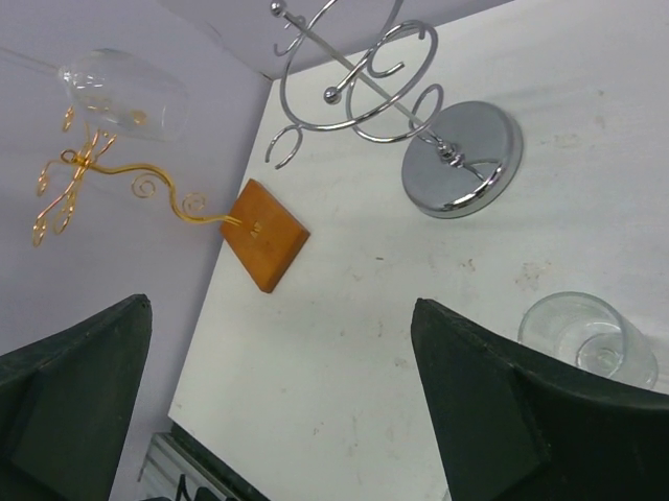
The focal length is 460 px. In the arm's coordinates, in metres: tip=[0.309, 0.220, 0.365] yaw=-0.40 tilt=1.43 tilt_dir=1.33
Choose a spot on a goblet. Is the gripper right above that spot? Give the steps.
Goblet: pixel (128, 96)
Going straight down, the gripper lands at: (605, 413)
Gap right in the image ≈ -0.187 m
Gap up in the image ≈ 0.235 m
Image right, in the arm's axes = (cos(yaw), sin(yaw)) = (cos(-0.40), sin(-0.40)) = (0.921, -0.389)
Image up, in the arm's axes = (-sin(yaw), cos(yaw)) = (0.389, 0.921)
Move = gap right × image right + gap up × image up = -0.187 × (0.921, -0.389) + 0.235 × (0.389, 0.921) = (-0.081, 0.289) m
Target = tip + move = (0.309, 0.220) + (-0.081, 0.289) = (0.228, 0.509) m
Length of the move = √((-0.081)² + 0.289²) = 0.300 m
Lined up (within 0.02 m)? 0.300 ≥ 0.02, so no
